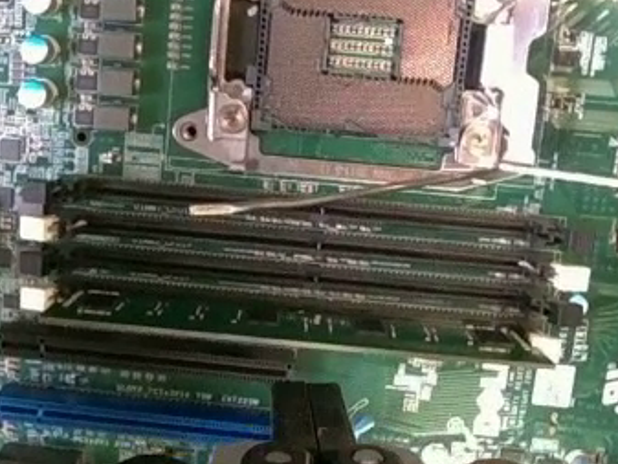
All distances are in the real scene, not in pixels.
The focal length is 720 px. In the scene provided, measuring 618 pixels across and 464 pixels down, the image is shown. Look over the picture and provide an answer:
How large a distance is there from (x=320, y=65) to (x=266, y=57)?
0.050 ft

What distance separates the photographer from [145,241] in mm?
212

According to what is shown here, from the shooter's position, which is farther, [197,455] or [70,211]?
[197,455]

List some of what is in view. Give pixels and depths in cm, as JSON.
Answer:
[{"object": "processor socket", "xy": [356, 46], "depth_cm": 20.4}]

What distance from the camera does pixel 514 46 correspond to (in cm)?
19.7

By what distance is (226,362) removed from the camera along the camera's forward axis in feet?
0.707

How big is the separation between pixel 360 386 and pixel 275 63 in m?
0.101

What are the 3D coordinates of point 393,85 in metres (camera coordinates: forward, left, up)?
(0.205, -0.024, 0.042)

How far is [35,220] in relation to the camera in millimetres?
194

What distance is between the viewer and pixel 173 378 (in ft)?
0.734

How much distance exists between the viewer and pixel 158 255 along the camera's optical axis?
21.3cm

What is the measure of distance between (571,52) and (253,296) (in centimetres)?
11.4

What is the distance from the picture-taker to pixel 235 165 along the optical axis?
20.6 cm

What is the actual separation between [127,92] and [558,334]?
0.139 metres

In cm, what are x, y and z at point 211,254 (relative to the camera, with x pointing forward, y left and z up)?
(21.4, 2.9, -0.6)

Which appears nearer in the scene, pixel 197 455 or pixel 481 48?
pixel 481 48

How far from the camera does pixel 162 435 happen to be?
22.0 cm
